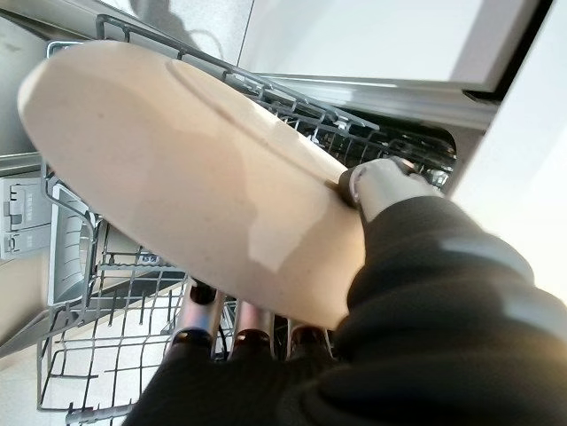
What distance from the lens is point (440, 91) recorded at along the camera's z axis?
0.861 feet

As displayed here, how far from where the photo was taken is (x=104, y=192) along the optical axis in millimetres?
75

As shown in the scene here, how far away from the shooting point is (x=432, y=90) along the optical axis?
268 millimetres

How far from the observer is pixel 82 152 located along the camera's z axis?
0.075 metres
